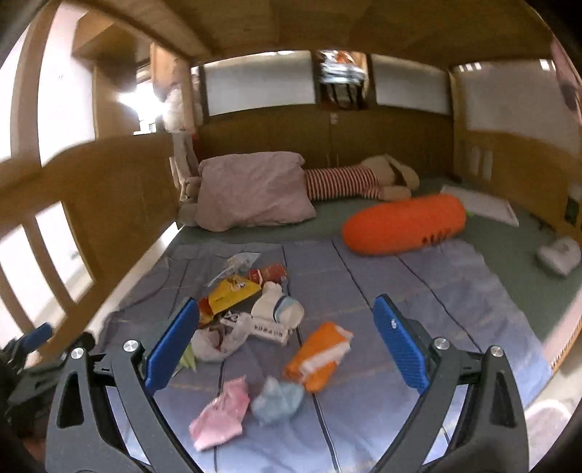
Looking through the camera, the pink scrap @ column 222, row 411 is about 22.5 cm away.
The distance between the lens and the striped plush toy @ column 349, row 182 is 106.7 cm.
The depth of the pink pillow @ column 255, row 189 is 90.2 cm.
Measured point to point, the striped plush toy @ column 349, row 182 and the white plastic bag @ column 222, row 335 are 93.8 cm apart.
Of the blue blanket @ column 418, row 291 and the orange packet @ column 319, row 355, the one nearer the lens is the orange packet.
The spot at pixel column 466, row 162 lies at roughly 123.3 cm from the camera.
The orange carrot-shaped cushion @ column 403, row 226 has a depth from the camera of 56.0 cm.
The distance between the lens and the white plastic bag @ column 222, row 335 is 35.0 cm.
